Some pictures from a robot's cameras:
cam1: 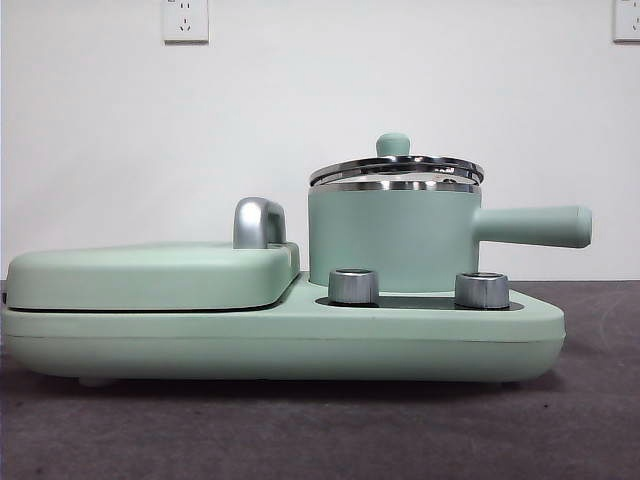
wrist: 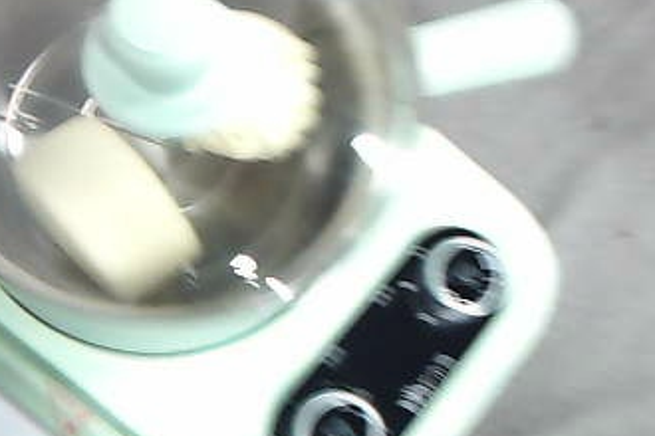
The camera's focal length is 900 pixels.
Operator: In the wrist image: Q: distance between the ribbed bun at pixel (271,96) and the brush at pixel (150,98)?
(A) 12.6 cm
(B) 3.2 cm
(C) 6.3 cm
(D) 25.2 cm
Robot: C
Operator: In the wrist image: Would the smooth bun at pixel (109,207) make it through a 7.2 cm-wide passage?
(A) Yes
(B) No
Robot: A
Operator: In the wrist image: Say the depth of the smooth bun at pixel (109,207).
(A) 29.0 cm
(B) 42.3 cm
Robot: A
